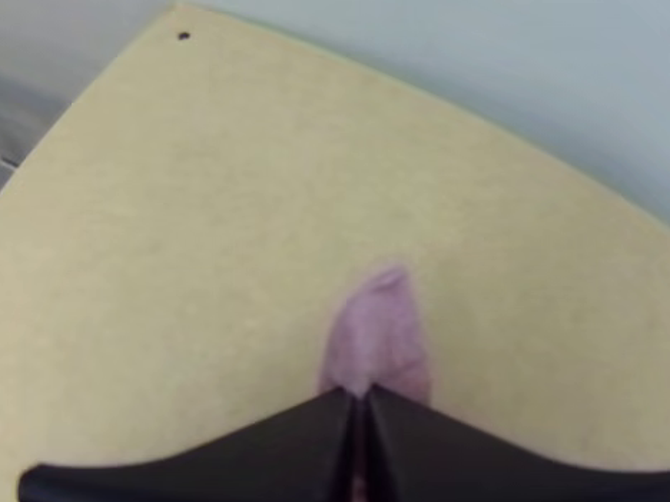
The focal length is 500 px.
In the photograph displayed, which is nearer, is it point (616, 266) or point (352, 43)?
point (616, 266)

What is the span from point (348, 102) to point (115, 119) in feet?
0.37

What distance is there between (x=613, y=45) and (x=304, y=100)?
15.1cm

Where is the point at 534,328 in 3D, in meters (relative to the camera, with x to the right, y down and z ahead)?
(0.084, 0.032, 0.196)

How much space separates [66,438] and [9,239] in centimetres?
9.0

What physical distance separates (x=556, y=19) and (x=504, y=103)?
61mm

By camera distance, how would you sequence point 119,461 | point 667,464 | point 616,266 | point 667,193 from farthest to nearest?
point 667,193
point 616,266
point 667,464
point 119,461

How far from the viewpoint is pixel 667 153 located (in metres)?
0.22

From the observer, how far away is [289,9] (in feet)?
0.80

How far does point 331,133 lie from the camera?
22.5 cm

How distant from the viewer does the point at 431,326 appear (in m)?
0.19

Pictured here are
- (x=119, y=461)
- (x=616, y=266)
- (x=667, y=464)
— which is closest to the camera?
(x=119, y=461)

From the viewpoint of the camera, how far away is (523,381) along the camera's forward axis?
0.18 metres

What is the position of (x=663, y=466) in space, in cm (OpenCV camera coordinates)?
(15.0, 9.8, 17.4)

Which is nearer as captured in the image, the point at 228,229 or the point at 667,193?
the point at 228,229

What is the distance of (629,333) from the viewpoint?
20.1 centimetres

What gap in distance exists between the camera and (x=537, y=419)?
0.18 metres

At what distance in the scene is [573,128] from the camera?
0.24 m

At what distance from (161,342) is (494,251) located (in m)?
0.14

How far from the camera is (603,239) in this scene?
8.74 inches

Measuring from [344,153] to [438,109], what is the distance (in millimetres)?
60

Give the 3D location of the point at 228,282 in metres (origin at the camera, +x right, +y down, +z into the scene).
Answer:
(-0.041, 0.012, 0.187)

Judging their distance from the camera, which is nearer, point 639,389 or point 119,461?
point 119,461
